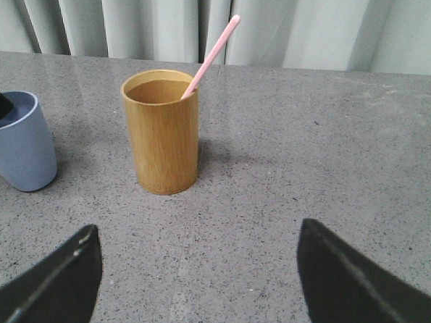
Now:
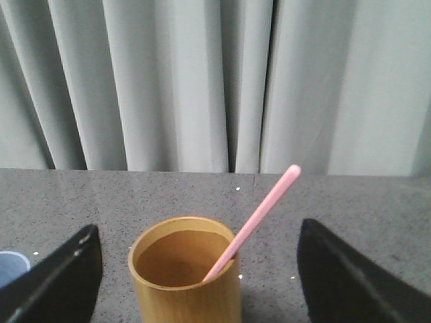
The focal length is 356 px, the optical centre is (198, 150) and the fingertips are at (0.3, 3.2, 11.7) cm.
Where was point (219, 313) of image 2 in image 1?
[183, 128]
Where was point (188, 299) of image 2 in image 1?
[162, 112]
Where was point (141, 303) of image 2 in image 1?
[130, 119]
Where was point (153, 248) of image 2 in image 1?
[137, 89]
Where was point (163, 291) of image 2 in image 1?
[145, 106]
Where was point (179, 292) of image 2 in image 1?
[156, 106]
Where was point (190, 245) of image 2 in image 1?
[164, 92]
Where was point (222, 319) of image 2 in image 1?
[184, 133]
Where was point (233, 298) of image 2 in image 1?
[192, 120]
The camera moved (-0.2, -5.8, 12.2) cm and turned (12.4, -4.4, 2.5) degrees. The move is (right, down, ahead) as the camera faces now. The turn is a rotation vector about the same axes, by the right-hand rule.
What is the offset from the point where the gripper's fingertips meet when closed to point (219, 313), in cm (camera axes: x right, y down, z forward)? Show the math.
In image 1: (183, 128)
Lens distortion: small
Without the rotation = (183, 128) rotated by (-12.4, 4.4, -2.5) degrees = (211, 206)
Parallax in y = 206 - 313 = -107 px
Pixels from centre = 206 - 150 = 56 px
Depth = (focal length * move down - pixels from centre * move ahead) / parallax = (356 * (-5.8) - 56 * 12.2) / (-107) = (-2064.8 - 683.2) / (-107) = -2748 / (-107) = 25.7 cm
Right of the camera = (x - centre x) * depth / focal length = (219 - 198) * 25.7 / 356 = 1.5 cm
Down from the camera = (y - centre y) * depth / focal length = (313 - 150) * 25.7 / 356 = 11.8 cm
From the fingertips = (right, down, depth) - fingertips = (1.5, 11.8, 25.7) - (0.3, 3.2, 11.7) = (1.2, 8.6, 14.0) cm
Between the fingers? no
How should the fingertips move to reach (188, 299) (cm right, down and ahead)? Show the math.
In image 1: (162, 112)
Lens distortion: small
Without the rotation = (162, 112) rotated by (-12.4, 4.4, -2.5) degrees = (190, 190)
Parallax in y = 190 - 299 = -109 px
Pixels from centre = 190 - 150 = 40 px
Depth = (focal length * move down - pixels from centre * move ahead) / parallax = (356 * (-5.8) - 40 * 12.2) / (-109) = (-2064.8 - 488) / (-109) = -2552.8 / (-109) = 23.4 cm
Right of the camera = (x - centre x) * depth / focal length = (188 - 198) * 23.4 / 356 = -0.7 cm
Down from the camera = (y - centre y) * depth / focal length = (299 - 150) * 23.4 / 356 = 9.8 cm
From the fingertips = (right, down, depth) - fingertips = (-0.7, 9.8, 23.4) - (0.3, 3.2, 11.7) = (-1.0, 6.6, 11.7) cm
Between the fingers? no
